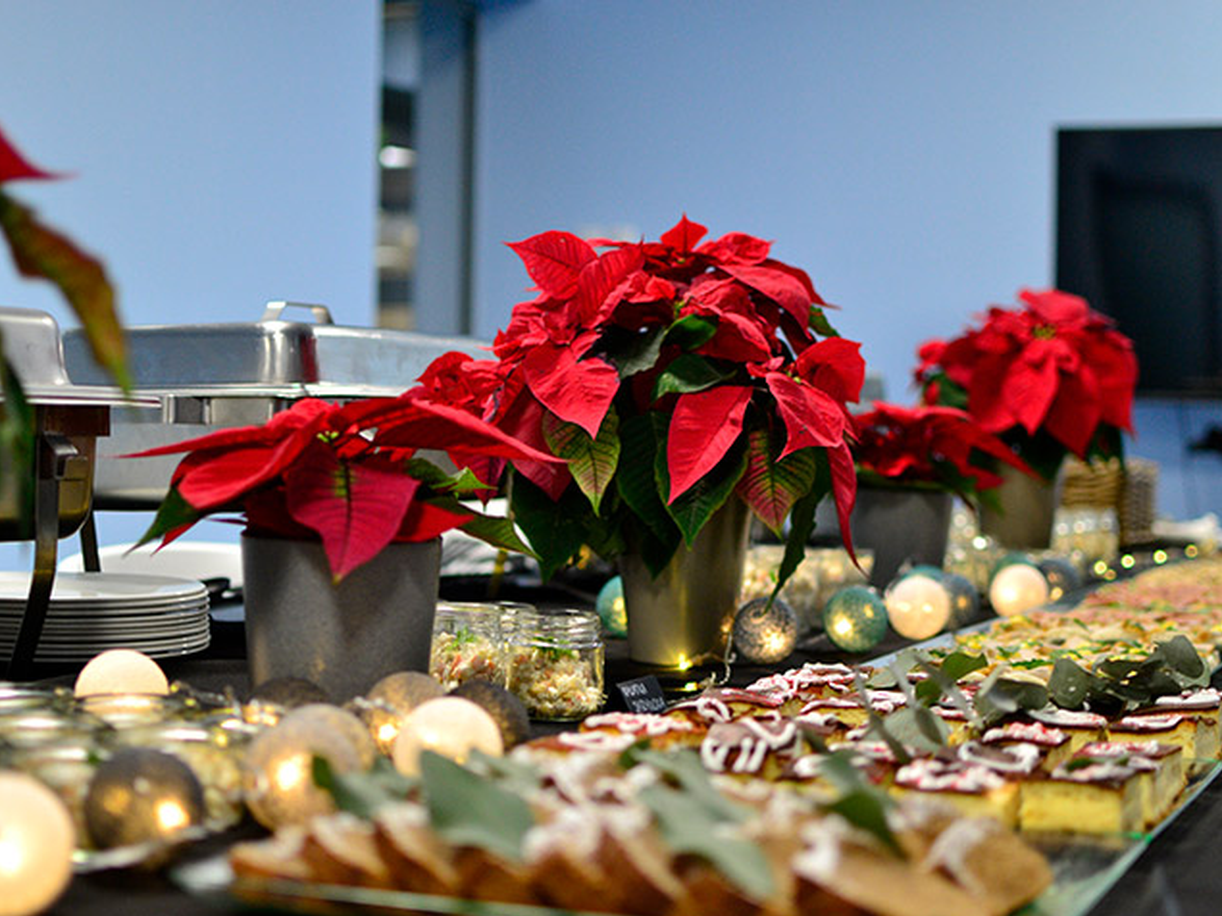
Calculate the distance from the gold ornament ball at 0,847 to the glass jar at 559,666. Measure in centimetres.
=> around 52.4 centimetres
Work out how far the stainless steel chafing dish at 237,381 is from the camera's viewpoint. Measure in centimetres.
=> around 240.9 centimetres
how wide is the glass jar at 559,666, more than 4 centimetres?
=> yep
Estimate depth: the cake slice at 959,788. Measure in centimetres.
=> around 123.2 centimetres
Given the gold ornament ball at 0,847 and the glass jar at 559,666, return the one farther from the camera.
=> the glass jar
